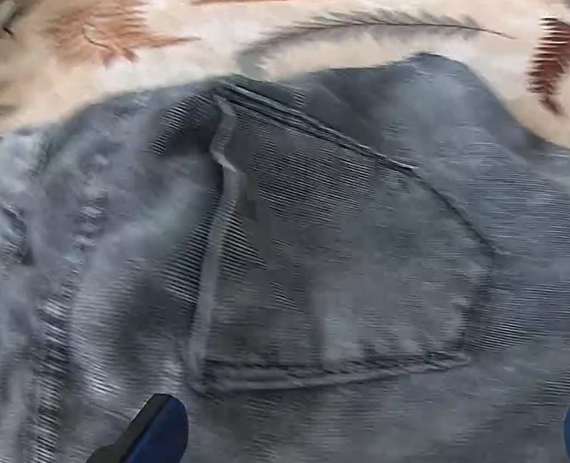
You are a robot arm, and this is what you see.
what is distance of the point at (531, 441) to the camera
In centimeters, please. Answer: 13 centimeters
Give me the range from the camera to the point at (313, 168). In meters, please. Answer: 0.19 meters
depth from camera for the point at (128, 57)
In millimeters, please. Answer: 321 millimeters
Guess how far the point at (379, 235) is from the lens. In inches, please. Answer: 7 inches
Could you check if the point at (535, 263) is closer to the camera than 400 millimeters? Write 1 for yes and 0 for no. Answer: 1
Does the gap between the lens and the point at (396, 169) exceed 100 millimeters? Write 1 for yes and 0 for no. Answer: 1
